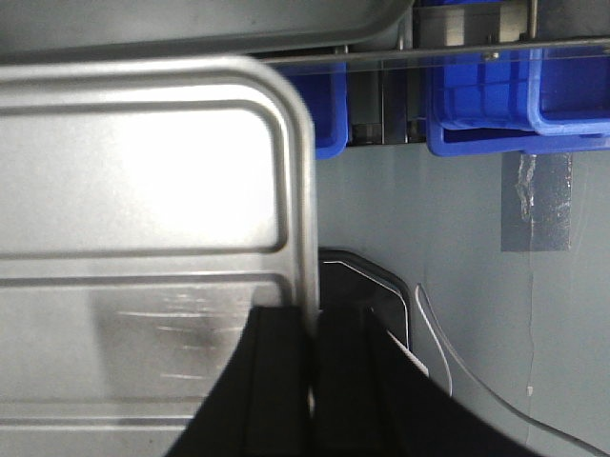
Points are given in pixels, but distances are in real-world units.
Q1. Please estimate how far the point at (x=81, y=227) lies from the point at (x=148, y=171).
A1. about 2.4 cm

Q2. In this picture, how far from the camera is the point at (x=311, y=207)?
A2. about 12.4 cm

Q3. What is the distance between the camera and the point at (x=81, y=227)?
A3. about 12.5 cm

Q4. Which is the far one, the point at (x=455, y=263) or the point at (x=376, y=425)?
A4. the point at (x=455, y=263)

